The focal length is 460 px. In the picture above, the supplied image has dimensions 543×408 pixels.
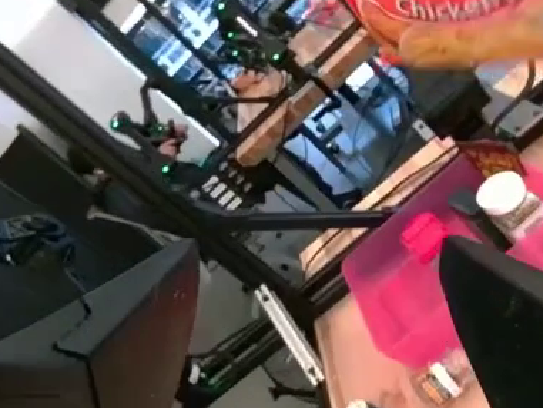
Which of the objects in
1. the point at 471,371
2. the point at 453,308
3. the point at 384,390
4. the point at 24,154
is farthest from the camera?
the point at 24,154

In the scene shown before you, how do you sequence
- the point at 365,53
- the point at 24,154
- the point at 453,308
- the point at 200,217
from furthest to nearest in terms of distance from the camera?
the point at 24,154, the point at 365,53, the point at 200,217, the point at 453,308

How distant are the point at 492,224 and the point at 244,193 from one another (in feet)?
4.841

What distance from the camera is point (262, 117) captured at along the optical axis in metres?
1.785

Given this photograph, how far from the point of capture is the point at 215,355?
830mm

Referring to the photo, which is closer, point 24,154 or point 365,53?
point 365,53

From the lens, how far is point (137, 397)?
0.244ft

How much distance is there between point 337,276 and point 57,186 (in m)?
3.128

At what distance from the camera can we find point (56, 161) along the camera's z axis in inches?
135.95

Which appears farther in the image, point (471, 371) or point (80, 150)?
point (80, 150)

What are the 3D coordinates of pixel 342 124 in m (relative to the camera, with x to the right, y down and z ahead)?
(0.485, -0.539, 3.132)

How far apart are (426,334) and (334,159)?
2299 millimetres

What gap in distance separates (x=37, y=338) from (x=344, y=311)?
2.124 ft

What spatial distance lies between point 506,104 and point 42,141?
357.9cm

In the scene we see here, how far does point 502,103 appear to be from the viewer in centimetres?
65.8

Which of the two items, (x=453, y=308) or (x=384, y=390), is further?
(x=384, y=390)

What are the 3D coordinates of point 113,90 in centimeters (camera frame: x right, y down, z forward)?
(-151.3, -108.8, 445.3)

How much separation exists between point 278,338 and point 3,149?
3.799 metres

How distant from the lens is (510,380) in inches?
3.20

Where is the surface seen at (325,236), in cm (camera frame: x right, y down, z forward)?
(9.9, 5.8, 85.1)

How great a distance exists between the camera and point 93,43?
4.359m

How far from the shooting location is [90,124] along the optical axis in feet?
1.890

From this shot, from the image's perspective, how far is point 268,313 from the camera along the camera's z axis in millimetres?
676
